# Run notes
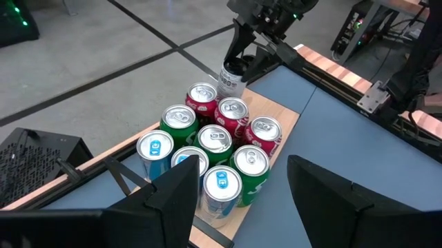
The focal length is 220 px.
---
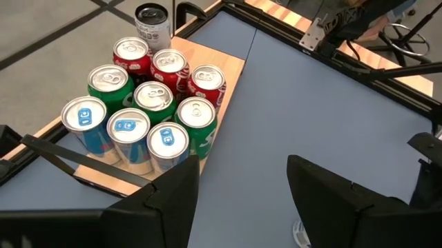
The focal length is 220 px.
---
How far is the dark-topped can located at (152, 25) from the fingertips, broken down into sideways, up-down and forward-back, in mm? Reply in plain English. Relative to the jaws and in their own frame, the dark-topped can located at (152, 25) is 125 mm to the left, 86 mm up and 298 mm forward.
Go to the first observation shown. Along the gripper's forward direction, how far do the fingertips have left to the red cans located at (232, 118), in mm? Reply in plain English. Along where the gripper points, the separation between its tips and the red cans located at (232, 118) is 275 mm.
